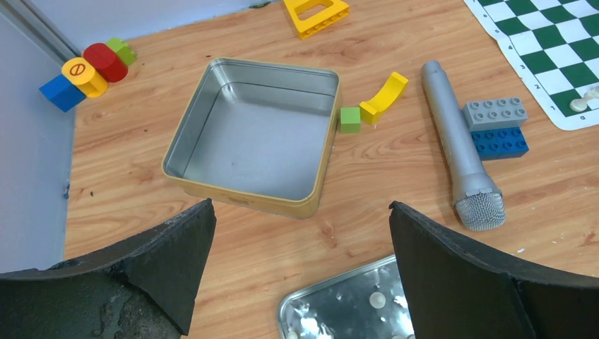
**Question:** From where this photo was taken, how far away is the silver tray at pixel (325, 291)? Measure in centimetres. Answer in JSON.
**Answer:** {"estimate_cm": 32.5}

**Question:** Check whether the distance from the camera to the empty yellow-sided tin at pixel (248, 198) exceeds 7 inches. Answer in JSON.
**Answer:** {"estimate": true}

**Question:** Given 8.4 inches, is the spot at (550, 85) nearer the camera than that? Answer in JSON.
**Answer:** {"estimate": false}

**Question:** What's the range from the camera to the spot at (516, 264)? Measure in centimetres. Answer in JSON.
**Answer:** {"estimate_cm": 7.9}

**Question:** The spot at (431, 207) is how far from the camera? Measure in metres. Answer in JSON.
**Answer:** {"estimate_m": 0.358}

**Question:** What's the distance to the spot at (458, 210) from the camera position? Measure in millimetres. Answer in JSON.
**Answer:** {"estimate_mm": 329}

